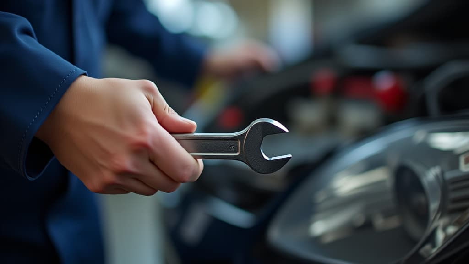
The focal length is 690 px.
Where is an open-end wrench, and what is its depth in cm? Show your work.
Pixel: (237, 145)
Endpoints: (179, 143), (291, 155)
Apparent size = sqrt((291 - 179)**2 + (155 - 143)**2) = 113 px
Real size ~ 8.2 cm
Distance from the camera = focal length * real size / apparent size = 690 * 8.2 / 113 = 50.1 cm
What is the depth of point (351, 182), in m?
0.67
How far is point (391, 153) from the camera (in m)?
0.67
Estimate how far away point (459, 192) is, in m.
0.56
